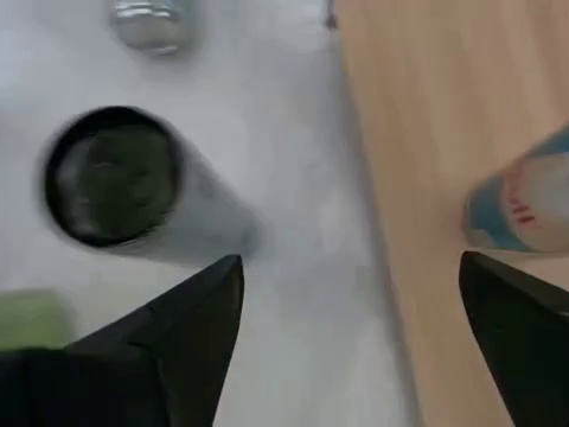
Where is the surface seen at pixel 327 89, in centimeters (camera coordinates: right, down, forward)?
(3.5, -10.0, 30.7)

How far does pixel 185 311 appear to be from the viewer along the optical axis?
72 millimetres

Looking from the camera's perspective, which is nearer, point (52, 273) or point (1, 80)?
point (52, 273)

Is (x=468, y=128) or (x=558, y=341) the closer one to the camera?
(x=558, y=341)

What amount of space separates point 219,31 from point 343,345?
0.272 m

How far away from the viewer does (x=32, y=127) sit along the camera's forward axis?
33.6 centimetres

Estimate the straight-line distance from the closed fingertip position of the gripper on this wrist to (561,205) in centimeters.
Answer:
8.2

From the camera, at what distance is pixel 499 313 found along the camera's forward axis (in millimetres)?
83

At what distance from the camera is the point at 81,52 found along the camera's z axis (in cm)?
34.1

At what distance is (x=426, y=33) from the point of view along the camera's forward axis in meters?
0.253

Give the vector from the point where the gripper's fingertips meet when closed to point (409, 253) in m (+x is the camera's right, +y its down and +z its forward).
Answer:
(0.059, 0.006, 0.126)

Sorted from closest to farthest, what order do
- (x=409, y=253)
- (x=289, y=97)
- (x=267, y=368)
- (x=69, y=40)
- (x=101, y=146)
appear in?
(x=101, y=146) < (x=409, y=253) < (x=267, y=368) < (x=289, y=97) < (x=69, y=40)

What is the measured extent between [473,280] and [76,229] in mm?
137

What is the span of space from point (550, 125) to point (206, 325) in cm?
25.4

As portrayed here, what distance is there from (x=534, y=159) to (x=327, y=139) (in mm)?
172

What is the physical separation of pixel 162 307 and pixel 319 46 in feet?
0.952

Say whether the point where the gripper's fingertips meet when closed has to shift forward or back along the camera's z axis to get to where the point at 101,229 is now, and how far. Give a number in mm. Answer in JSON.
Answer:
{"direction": "forward", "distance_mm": 39}

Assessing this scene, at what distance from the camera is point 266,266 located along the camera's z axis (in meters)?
0.292

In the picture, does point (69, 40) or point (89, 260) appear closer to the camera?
point (89, 260)

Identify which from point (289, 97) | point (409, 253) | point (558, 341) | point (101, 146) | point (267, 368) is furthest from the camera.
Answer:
point (289, 97)

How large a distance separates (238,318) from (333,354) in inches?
7.68

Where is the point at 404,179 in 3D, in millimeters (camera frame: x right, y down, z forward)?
(77, -22, 241)

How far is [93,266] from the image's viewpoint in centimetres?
31.0

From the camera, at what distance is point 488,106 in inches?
9.45

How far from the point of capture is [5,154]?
0.335 metres

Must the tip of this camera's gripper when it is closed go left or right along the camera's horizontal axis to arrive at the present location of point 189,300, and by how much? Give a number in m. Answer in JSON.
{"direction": "left", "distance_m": 0.038}

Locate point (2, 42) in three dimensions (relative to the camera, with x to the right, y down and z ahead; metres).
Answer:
(-0.244, -0.149, 0.352)
